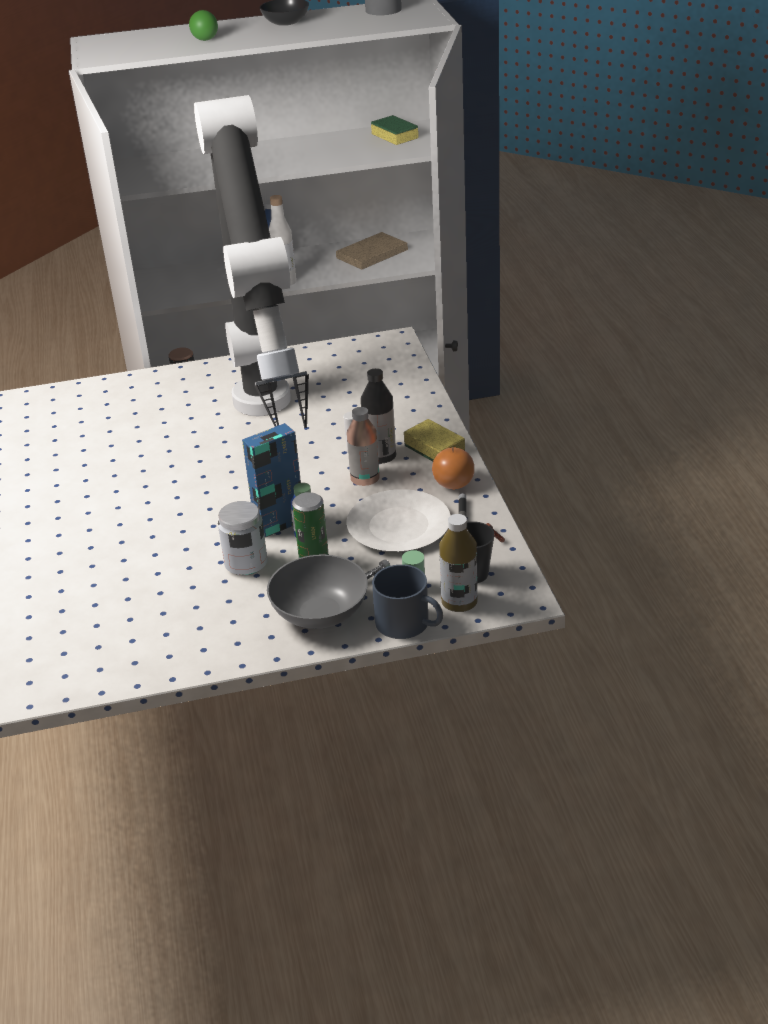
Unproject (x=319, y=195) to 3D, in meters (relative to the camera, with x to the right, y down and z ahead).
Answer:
(-0.172, -0.845, 3.521)

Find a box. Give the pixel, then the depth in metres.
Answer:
[272,475], 2.327 metres

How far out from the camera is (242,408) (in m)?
2.726

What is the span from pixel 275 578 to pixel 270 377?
0.368 metres

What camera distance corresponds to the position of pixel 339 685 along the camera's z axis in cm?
310.0

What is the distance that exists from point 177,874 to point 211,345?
62.45 inches

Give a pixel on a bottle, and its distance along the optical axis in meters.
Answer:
[380,414], 2.496 meters

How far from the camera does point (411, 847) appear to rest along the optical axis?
2701 millimetres

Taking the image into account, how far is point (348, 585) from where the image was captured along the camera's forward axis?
2232 millimetres

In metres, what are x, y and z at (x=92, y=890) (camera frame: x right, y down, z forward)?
(-0.587, 0.762, 2.656)

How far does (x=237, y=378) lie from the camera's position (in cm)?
286.1

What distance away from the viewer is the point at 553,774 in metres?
2.840

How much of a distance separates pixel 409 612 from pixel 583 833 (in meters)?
0.856

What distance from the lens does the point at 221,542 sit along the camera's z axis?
2.279 meters

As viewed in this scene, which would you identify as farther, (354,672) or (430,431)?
(354,672)

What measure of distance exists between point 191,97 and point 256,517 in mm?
1510

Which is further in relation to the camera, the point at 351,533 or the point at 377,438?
the point at 377,438

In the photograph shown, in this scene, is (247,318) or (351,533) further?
(247,318)

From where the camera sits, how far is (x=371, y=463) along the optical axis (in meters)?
2.480
